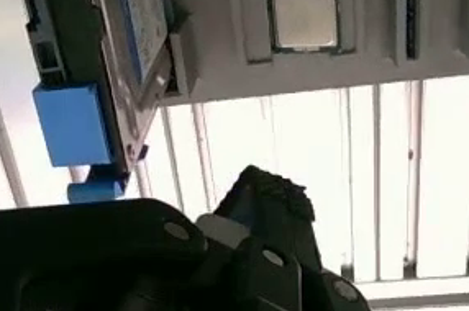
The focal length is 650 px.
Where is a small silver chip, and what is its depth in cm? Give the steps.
Pixel: (304, 5)
Endpoints: (273, 15), (336, 15)
Apparent span = 336 - 273 = 63 px
Actual span ~ 3.2 cm
Distance from the camera = focal length * actual span / apparent span = 650 * 3.2 / 63 = 33.0 cm
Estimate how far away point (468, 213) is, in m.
0.398
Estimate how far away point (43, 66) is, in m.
0.203
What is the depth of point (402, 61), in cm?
32.0
